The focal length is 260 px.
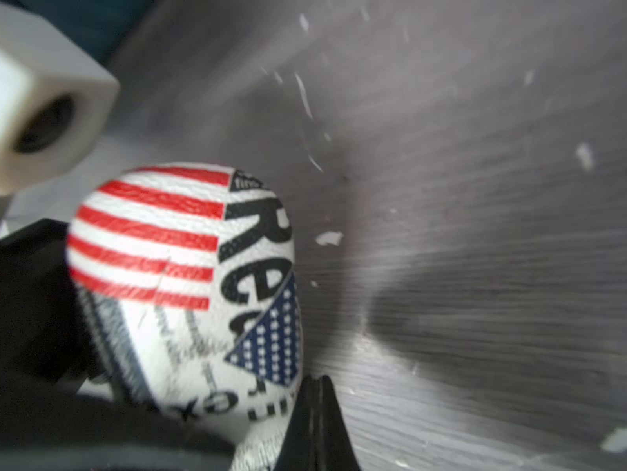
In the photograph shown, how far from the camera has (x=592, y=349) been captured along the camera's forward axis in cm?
7.0

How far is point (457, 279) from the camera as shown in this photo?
0.088 metres

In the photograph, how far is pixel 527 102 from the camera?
70 millimetres

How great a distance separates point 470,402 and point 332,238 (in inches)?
2.95

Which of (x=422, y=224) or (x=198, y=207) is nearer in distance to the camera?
(x=198, y=207)

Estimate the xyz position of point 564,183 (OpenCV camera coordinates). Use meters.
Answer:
(0.067, -0.013, 0.069)

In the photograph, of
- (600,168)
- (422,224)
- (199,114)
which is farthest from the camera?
(199,114)

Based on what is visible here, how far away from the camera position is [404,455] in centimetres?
10.9

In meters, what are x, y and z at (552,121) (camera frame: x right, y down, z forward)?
(0.063, -0.028, 0.068)

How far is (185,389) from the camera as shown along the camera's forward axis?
0.075m

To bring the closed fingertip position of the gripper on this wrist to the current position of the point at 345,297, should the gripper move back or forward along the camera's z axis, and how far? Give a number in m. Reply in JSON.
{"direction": "forward", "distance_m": 0.019}

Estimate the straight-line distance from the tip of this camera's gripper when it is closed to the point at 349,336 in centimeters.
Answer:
2.7

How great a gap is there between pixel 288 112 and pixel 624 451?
0.491 feet

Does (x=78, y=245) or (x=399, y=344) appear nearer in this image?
(x=78, y=245)

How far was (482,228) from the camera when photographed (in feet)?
0.266

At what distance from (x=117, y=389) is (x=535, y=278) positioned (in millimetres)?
124

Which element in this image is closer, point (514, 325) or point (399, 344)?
point (514, 325)

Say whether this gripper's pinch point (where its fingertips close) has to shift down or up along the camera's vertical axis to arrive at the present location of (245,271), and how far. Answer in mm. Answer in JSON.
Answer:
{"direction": "up", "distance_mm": 42}

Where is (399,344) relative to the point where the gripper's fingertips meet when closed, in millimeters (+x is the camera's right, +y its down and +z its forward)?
(31, -11, 9)

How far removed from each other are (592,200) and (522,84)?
0.034m

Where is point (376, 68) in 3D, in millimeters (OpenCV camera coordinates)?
(22, -54, 91)

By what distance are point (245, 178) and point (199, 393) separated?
0.194 feet

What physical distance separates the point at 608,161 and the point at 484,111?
0.031 m

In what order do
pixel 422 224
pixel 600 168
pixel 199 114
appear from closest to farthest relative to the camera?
pixel 600 168 < pixel 422 224 < pixel 199 114

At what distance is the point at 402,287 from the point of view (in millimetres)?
99

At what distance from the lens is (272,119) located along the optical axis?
4.77 inches

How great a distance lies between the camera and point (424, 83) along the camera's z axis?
0.084 metres
